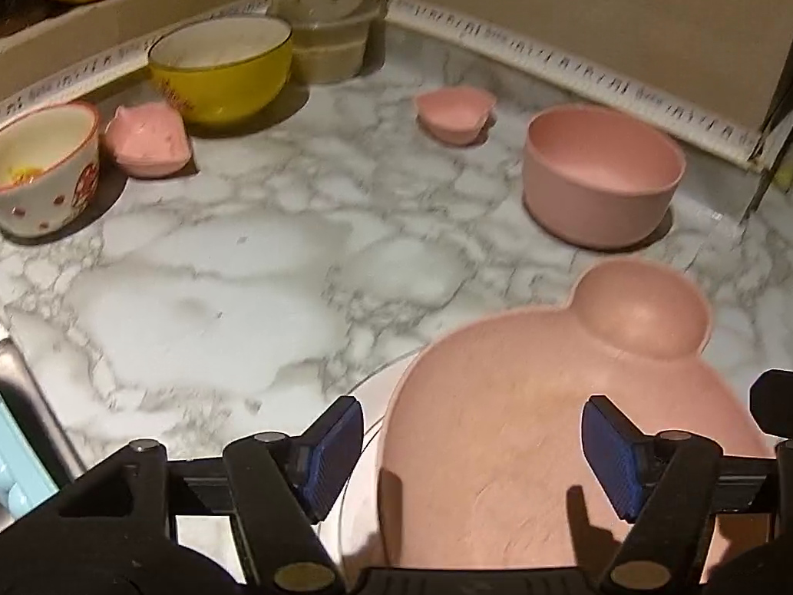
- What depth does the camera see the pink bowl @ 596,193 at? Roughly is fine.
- Approximately 35 cm.
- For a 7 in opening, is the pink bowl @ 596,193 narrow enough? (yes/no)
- yes
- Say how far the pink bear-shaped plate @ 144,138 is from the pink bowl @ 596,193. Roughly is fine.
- About 37 cm, straight-line.
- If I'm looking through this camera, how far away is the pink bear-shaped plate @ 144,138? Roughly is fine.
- About 42 cm.
